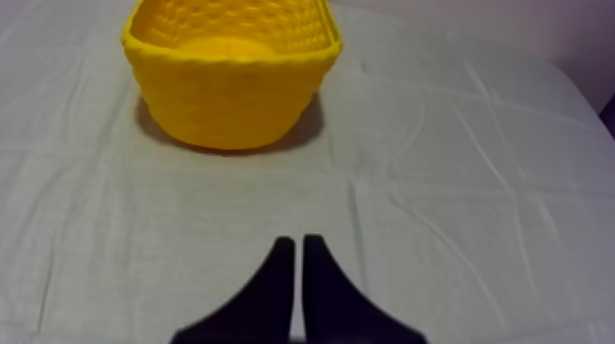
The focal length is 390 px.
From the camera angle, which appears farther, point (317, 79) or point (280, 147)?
point (280, 147)

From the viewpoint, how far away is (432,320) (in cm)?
25.9

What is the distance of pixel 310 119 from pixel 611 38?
73.8 cm

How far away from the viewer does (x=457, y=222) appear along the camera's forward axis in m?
0.326

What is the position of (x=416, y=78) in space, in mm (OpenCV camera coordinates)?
(136, -118, 466)

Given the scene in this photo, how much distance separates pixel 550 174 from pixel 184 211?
0.404 meters

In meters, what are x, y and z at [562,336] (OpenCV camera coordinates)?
(0.222, 0.143, 0.263)

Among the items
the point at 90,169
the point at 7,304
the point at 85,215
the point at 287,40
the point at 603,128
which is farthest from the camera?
the point at 603,128

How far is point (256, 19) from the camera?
1.371 feet

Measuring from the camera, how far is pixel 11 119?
11.95 inches

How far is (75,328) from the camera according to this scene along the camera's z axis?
20.5 centimetres

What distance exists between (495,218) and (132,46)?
0.343 m

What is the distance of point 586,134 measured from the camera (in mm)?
491

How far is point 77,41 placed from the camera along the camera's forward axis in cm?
39.9

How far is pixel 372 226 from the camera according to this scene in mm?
306

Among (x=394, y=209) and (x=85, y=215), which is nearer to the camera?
(x=85, y=215)

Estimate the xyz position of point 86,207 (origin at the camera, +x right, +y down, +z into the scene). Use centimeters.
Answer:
(-17.1, 2.7, 26.5)

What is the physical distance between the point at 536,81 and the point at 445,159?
0.336m

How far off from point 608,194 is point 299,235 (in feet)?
1.398

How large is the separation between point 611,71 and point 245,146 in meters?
0.867

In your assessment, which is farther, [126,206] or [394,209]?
[394,209]

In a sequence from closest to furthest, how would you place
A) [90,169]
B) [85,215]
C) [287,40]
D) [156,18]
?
[85,215], [90,169], [156,18], [287,40]

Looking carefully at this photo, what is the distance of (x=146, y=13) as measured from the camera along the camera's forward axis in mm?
307
